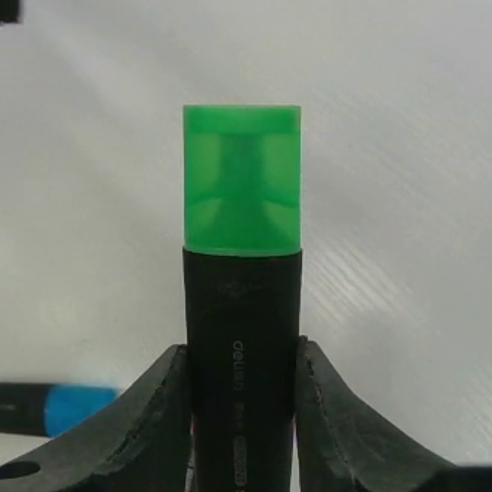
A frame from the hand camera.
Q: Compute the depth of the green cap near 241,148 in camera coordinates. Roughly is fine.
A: 0.12 metres
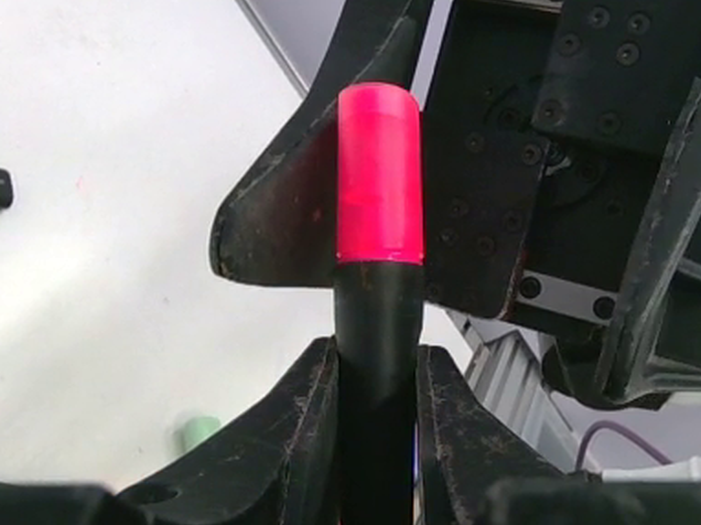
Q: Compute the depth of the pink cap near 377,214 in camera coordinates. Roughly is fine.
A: 0.13 metres
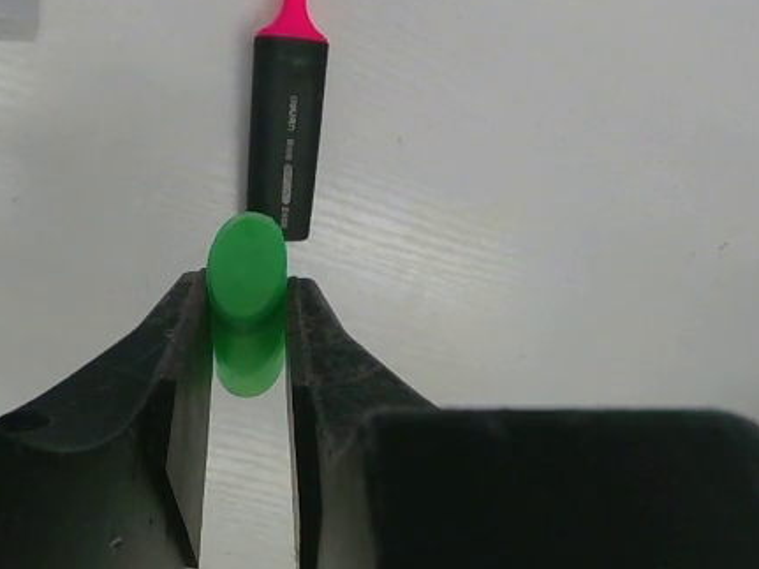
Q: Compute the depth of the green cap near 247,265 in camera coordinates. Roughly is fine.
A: 0.13 metres
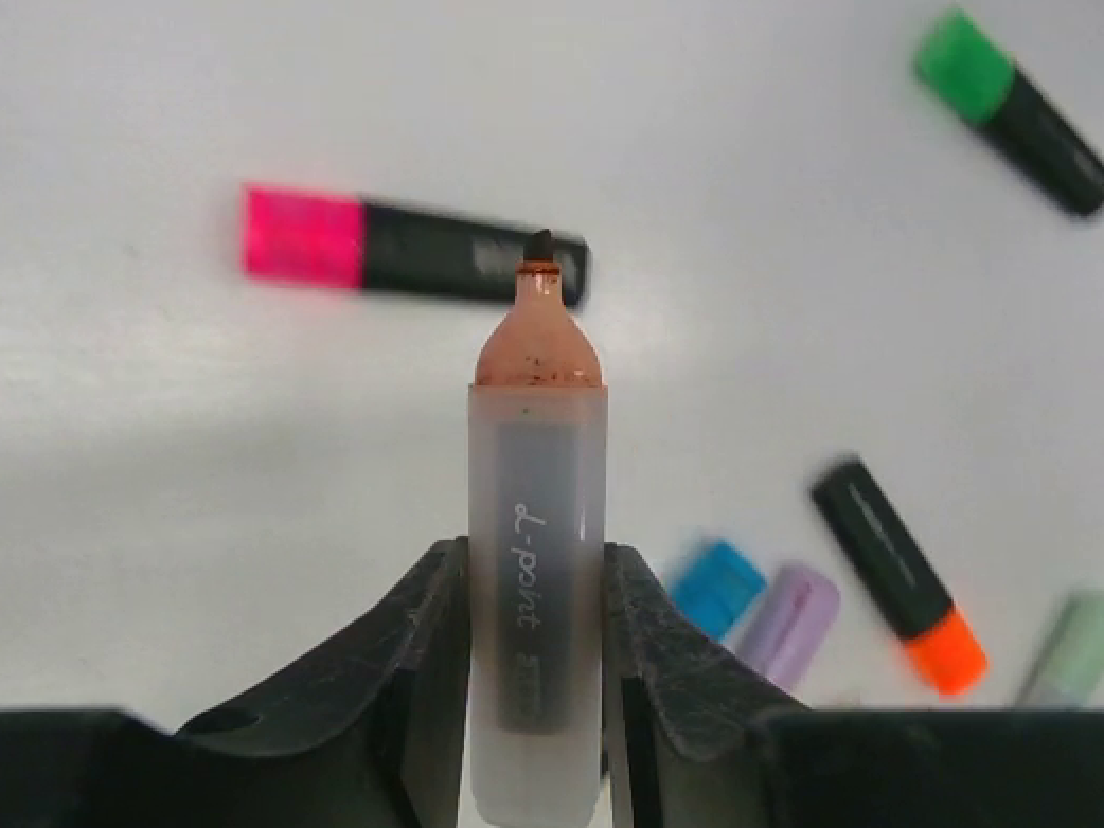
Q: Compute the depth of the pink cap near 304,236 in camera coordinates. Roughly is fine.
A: 0.23 metres
